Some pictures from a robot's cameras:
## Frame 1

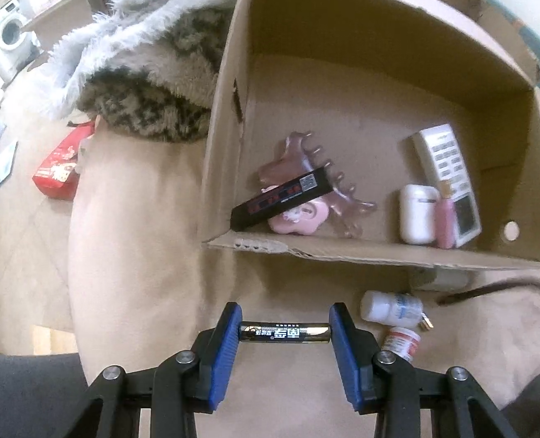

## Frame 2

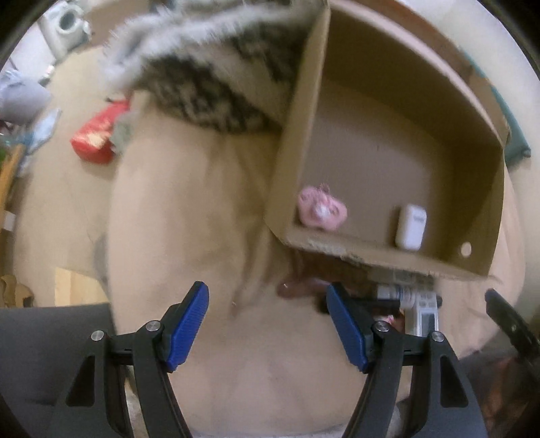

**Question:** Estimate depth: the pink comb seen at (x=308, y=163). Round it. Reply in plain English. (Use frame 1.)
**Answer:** I'd estimate 8 inches.

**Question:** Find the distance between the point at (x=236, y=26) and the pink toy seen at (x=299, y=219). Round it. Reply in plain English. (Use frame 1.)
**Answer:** Roughly 6 inches.

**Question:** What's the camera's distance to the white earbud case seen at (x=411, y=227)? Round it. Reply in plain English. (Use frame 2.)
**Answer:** That's 8 inches.

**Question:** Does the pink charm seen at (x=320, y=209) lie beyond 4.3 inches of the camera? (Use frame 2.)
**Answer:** yes

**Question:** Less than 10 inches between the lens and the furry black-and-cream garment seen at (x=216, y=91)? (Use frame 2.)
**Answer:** yes

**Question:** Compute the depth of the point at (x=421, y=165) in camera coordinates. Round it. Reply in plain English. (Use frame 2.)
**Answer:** Roughly 8 inches.

